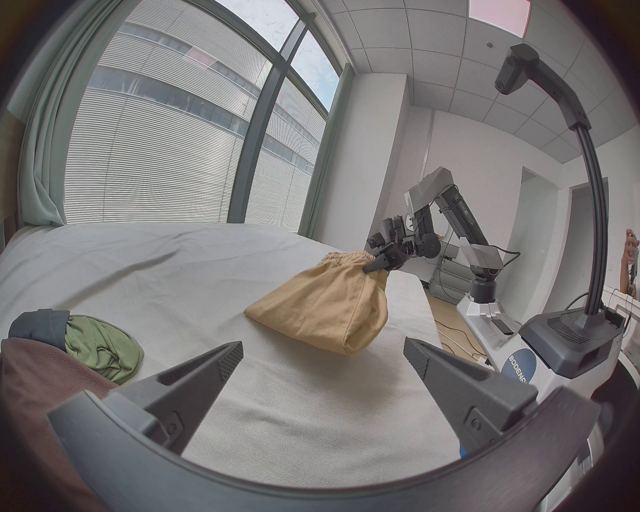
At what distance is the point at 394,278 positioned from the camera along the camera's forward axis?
96.1 cm

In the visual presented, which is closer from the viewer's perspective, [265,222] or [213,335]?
[213,335]

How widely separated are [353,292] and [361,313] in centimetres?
4.9

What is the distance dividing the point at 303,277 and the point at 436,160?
120.34 inches

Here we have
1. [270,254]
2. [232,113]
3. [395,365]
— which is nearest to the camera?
[395,365]

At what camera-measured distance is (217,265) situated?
513mm

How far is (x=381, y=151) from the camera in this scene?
6.196ft

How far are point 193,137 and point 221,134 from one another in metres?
0.24

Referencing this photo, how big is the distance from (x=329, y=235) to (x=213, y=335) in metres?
2.12

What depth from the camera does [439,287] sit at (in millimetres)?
2194

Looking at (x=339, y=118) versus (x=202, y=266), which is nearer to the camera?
(x=202, y=266)

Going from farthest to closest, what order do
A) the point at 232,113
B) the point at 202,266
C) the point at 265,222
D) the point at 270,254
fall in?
the point at 265,222, the point at 232,113, the point at 270,254, the point at 202,266

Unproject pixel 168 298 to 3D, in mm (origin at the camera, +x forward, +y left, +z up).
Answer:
(291, 325, -92)

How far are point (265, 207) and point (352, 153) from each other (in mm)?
1322

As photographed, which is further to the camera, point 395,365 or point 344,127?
point 344,127

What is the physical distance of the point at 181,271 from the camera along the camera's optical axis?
1.328 ft

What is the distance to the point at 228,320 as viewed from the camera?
30.9cm

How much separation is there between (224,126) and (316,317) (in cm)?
153.2

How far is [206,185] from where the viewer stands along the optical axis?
3.668 ft

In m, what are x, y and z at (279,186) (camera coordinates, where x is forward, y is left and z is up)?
(1.754, 0.436, 0.745)

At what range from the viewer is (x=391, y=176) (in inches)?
89.38

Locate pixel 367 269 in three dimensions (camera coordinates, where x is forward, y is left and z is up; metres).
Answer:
(0.336, -0.094, -0.027)

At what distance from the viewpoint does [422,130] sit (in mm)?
2184
